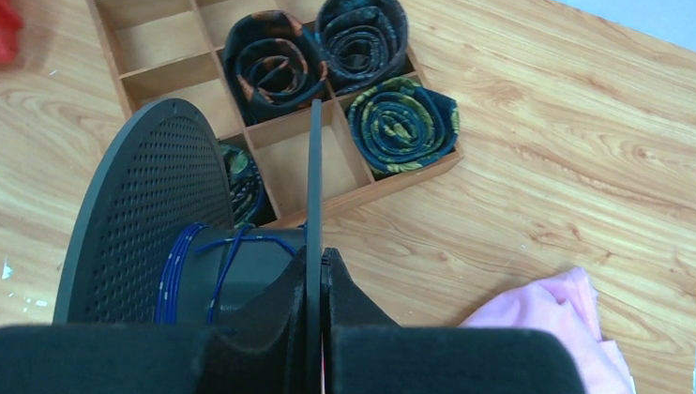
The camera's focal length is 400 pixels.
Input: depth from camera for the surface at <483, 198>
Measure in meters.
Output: 0.404 m
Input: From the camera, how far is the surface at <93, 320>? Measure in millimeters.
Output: 107 mm
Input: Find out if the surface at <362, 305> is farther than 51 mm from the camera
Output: yep
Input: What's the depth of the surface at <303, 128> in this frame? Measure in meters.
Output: 0.383 m
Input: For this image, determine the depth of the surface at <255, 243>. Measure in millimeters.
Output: 170 mm
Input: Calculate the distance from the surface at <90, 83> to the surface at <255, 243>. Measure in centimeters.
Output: 33.1 cm
